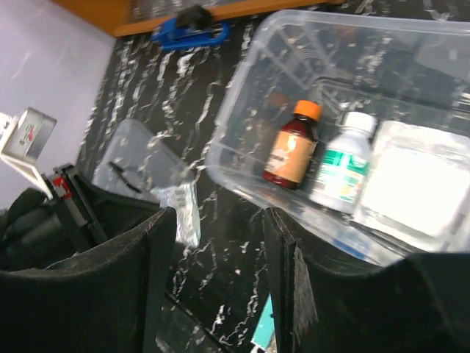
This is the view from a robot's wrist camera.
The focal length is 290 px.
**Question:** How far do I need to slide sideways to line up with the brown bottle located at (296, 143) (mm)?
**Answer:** 77 millimetres right, more or less.

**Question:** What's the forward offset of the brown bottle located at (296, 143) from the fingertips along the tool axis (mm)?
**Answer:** Around 147 millimetres to go.

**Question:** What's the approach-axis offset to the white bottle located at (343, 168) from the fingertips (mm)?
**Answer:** 102 millimetres.

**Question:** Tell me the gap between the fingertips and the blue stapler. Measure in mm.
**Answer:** Close to 395 millimetres.

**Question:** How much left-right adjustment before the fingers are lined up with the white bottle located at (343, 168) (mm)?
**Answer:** It comes to 114 millimetres right.

